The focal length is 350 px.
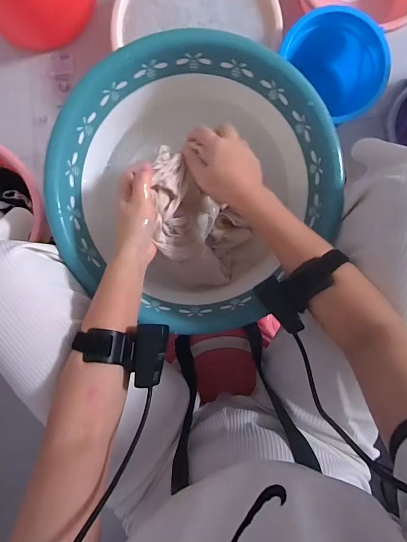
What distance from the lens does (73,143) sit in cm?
45.3

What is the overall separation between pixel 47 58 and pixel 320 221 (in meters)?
0.705

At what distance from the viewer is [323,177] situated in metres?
0.455

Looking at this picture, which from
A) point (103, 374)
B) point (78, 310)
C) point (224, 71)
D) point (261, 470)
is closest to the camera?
point (261, 470)

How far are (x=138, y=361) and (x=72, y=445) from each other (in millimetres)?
99

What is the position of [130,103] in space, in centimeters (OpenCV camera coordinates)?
(-10.3, -23.7, 49.8)

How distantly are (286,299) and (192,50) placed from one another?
0.332 metres

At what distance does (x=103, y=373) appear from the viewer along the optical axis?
1.239 feet

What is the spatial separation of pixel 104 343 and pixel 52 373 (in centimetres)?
6.9

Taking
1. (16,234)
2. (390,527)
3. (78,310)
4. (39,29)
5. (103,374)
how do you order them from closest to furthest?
(390,527)
(103,374)
(78,310)
(16,234)
(39,29)

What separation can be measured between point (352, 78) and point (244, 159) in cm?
47.1

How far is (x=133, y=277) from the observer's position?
413 mm

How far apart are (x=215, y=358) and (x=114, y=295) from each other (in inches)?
10.57

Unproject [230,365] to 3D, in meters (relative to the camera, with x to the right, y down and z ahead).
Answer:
(0.046, 0.160, 0.595)

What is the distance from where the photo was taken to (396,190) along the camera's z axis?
0.375 m

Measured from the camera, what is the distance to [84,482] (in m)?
0.311

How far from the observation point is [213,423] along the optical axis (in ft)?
1.496

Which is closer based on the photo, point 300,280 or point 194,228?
point 300,280

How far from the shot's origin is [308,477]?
265 mm

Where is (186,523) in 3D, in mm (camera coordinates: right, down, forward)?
(-13, 192, 267)

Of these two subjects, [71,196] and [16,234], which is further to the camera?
[16,234]

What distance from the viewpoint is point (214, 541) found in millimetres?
251

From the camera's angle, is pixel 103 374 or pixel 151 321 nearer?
pixel 103 374
